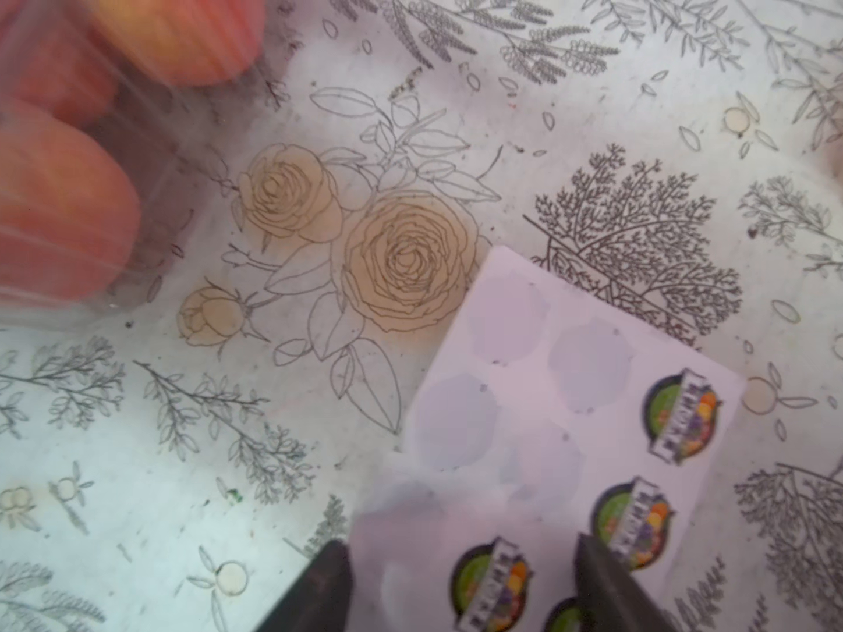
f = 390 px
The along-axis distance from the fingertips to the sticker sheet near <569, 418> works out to 22 millimeters.
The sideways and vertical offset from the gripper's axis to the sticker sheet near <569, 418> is 28 millimeters right and 25 millimeters up.
